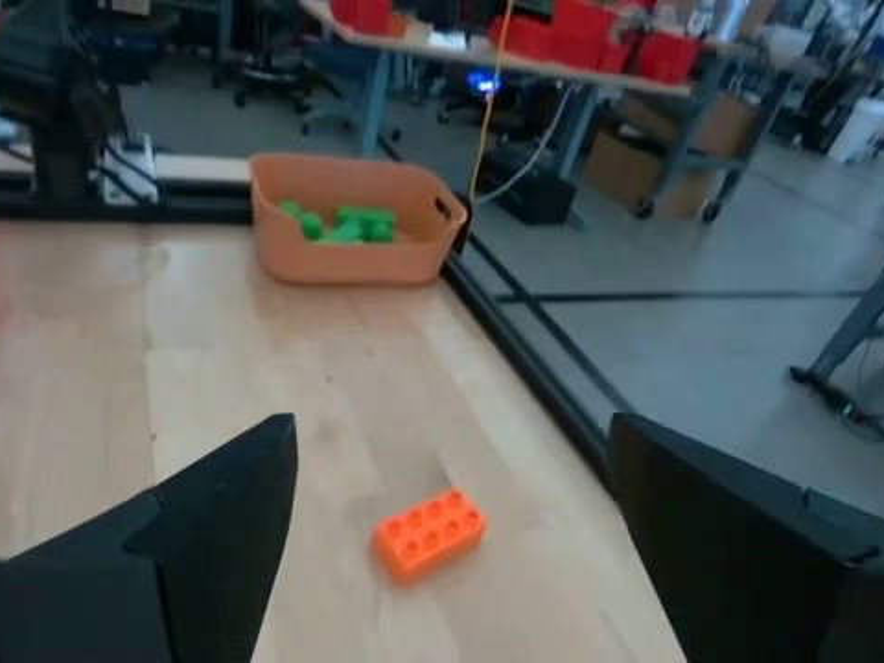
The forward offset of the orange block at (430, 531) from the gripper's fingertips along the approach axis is 18 cm.
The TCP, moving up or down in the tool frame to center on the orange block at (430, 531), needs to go 17 cm down.
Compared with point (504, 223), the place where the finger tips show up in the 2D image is lower.
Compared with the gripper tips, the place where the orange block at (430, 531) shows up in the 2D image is lower.
